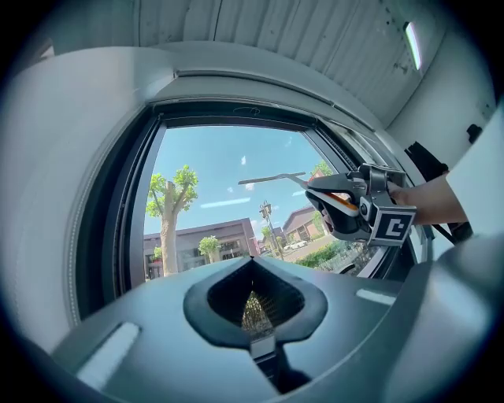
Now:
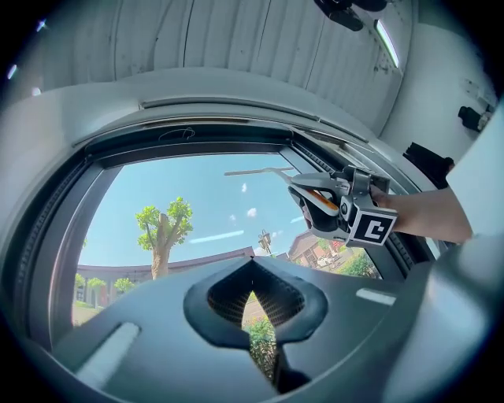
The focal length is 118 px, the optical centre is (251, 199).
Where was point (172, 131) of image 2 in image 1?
[241, 106]
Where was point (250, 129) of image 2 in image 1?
[290, 113]
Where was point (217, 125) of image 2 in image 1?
[271, 108]
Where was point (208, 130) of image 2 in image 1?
[265, 110]
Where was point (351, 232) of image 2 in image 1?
moved
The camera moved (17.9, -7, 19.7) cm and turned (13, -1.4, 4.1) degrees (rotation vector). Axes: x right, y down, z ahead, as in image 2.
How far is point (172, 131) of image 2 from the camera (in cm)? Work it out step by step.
In image 1: (241, 106)
Lens distortion: too large to triangulate
Depth: about 27.9 cm
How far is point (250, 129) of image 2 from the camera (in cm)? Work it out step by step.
In image 1: (290, 113)
Lens distortion: too large to triangulate
Depth: about 37.4 cm
